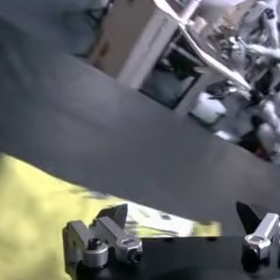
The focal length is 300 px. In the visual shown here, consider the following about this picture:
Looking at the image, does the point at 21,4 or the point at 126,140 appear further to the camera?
the point at 21,4

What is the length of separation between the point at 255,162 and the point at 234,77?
0.861 metres

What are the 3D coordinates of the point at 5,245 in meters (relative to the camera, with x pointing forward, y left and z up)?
(0.242, 0.104, -0.082)

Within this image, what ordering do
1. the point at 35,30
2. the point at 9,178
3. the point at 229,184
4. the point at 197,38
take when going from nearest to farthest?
the point at 9,178, the point at 229,184, the point at 197,38, the point at 35,30

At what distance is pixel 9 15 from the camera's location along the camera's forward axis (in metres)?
2.551

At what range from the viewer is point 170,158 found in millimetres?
512

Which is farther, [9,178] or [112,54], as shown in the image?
[112,54]

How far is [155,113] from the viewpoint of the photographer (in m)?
0.613

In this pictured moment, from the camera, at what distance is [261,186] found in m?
0.637

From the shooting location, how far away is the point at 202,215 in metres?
0.437

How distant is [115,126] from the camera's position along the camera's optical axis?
1.609 ft

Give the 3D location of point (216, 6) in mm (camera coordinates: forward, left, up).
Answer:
(2398, -636, 1107)

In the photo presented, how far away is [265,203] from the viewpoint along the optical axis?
1.931ft

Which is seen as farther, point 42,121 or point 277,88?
point 277,88

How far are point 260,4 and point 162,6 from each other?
1.925 m

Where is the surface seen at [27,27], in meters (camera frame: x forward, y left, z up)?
(2.568, 0.928, 0.936)

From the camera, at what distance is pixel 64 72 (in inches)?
20.93

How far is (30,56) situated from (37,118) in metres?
0.162

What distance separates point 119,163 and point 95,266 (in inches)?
10.84

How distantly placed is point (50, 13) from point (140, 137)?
300.7 centimetres

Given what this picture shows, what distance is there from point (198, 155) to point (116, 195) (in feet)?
0.828

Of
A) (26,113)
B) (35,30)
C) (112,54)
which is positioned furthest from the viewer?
(35,30)

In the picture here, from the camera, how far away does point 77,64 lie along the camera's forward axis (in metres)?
0.583
